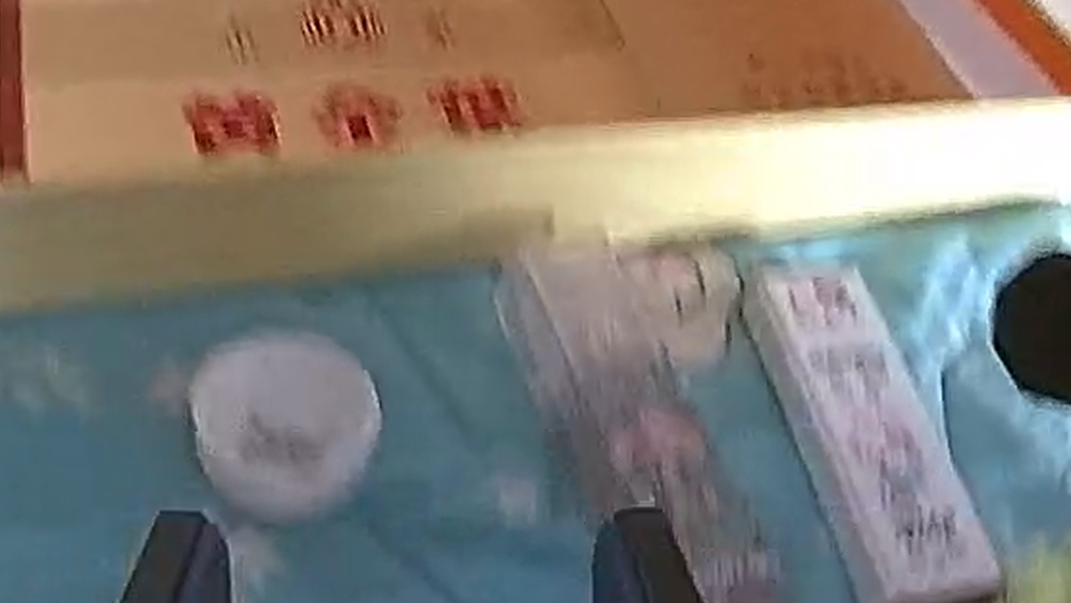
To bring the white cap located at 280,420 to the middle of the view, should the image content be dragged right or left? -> Right
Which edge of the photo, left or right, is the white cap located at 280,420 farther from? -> Right
